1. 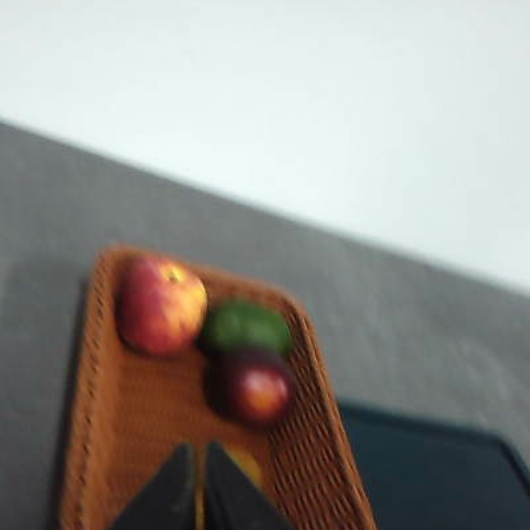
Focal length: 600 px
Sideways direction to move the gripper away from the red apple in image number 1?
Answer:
Right.
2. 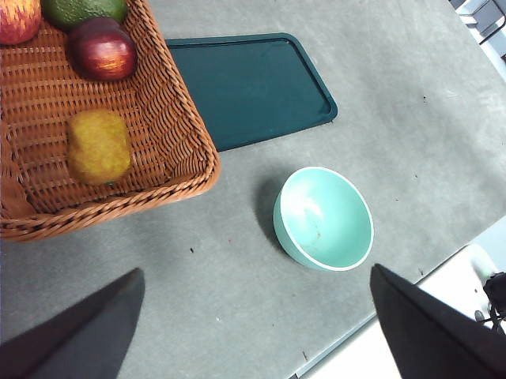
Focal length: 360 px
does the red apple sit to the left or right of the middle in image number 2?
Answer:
Left.
